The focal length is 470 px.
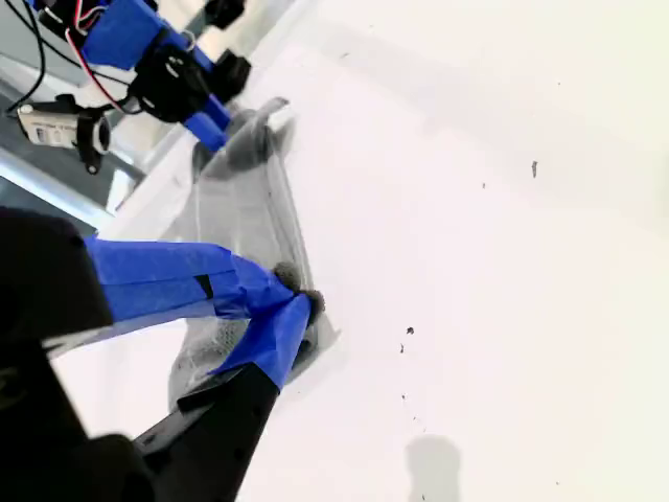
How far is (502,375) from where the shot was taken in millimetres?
165

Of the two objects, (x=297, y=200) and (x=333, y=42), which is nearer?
(x=297, y=200)

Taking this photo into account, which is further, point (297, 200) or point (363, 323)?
point (297, 200)

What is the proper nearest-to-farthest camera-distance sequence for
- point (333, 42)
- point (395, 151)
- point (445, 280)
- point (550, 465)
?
point (550, 465) → point (445, 280) → point (395, 151) → point (333, 42)

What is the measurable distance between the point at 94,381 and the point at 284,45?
0.416 metres

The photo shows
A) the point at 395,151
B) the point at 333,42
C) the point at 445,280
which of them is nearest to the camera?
the point at 445,280

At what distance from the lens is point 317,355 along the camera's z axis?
23.3cm

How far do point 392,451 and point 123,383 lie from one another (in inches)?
10.89

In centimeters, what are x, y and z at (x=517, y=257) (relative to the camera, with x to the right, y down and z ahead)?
(7.0, 0.3, 18.3)

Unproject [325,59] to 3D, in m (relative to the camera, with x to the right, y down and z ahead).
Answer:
(-0.012, -0.180, 0.446)

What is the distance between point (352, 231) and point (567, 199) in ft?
0.387

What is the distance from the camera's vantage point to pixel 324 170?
328mm

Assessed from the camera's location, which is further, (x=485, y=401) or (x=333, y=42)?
(x=333, y=42)

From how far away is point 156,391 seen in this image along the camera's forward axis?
329 mm

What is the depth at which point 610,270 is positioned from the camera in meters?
0.156

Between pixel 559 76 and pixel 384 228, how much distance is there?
10.6cm

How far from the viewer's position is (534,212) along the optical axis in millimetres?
188

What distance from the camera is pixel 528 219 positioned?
188 mm

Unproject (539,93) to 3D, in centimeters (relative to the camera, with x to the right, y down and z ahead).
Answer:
(9.2, -7.2, 21.7)

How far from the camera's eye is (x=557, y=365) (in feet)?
0.506

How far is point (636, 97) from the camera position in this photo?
18.0cm

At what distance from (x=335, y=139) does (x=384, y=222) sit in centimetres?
11.4

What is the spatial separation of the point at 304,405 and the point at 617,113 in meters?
0.180
